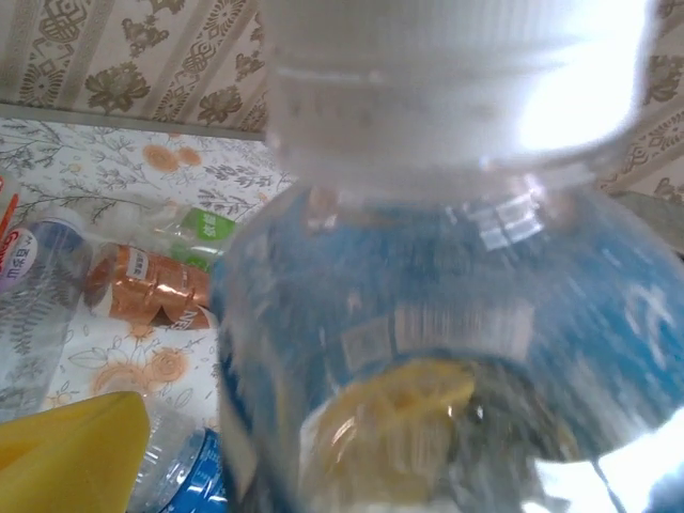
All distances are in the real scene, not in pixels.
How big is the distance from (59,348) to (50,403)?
0.130 ft

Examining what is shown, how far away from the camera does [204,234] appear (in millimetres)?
381

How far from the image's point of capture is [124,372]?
32.5 cm

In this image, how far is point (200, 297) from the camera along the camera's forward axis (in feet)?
1.135

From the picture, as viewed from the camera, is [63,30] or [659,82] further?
[659,82]

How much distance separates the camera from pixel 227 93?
55.4cm

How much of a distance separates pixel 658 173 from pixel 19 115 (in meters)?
0.734

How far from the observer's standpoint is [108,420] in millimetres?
80

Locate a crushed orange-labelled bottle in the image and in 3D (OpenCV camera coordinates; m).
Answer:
[144,289], at (-0.150, 0.024, 0.310)

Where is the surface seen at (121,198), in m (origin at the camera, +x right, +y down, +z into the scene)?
(-0.221, -0.058, 0.407)

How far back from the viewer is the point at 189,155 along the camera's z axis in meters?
0.506

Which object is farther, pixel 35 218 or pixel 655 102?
pixel 655 102

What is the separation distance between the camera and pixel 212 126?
0.592 meters

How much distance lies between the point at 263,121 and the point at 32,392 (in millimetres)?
489

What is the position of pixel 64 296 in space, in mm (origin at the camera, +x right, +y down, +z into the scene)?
(-221, 31, 324)

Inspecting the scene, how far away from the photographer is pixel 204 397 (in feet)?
1.177

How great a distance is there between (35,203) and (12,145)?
61 mm

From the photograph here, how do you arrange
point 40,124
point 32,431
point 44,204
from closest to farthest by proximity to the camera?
point 32,431
point 44,204
point 40,124
